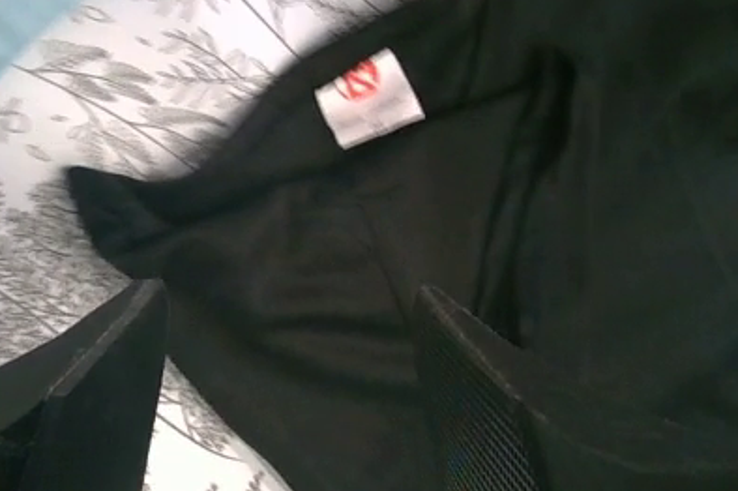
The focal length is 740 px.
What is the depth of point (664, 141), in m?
0.34
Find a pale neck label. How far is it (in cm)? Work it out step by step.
Position in the image: (369, 102)
Edges: (352, 71), (384, 134)
Span in pixels = sqrt((384 - 352)^2 + (134 - 71)^2) = 71 px
Actual span ≈ 2.6 cm
Distance from the camera = focal length * actual span / span in pixels = 740 * 2.6 / 71 = 27.1 cm
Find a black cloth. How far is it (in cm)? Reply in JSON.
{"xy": [628, 55], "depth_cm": 32.1}
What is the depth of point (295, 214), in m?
0.25
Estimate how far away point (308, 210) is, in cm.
25.6
